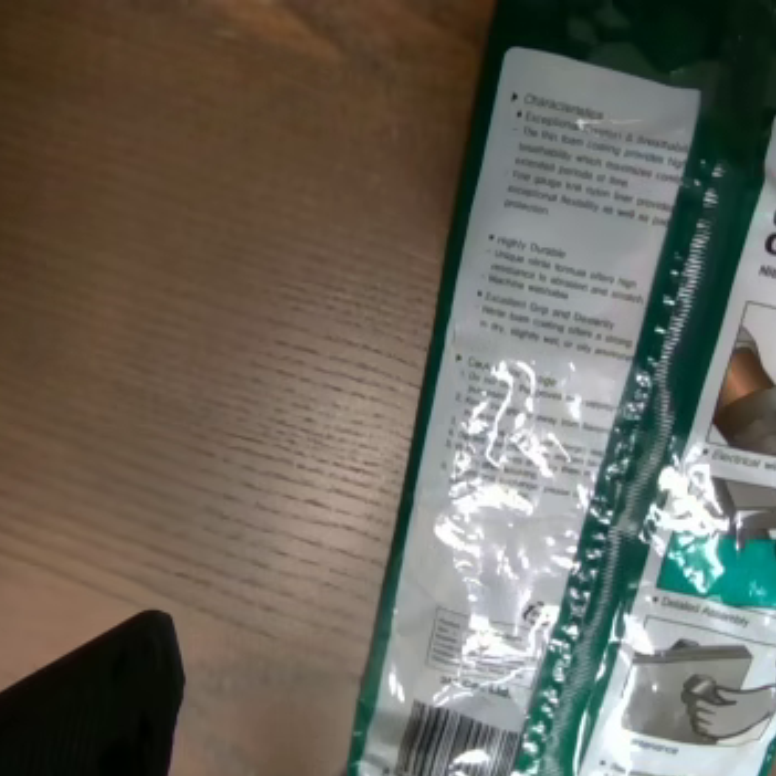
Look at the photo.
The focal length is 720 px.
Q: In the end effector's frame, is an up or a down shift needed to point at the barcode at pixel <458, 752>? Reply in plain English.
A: The gripper should go down.
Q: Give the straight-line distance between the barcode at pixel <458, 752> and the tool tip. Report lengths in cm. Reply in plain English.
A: Around 15.5 cm to the barcode at pixel <458, 752>.
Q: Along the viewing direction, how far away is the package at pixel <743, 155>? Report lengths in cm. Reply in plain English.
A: Close to 17.7 cm.
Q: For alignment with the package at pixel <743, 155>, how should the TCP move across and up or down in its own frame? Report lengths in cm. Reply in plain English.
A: It needs 6.7 cm right and 4.8 cm up.
